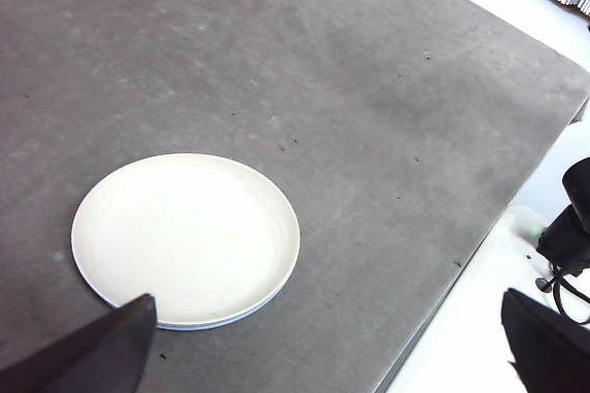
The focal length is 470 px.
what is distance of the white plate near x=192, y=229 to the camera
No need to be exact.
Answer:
around 48 cm
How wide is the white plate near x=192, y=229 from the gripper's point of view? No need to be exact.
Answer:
around 21 cm
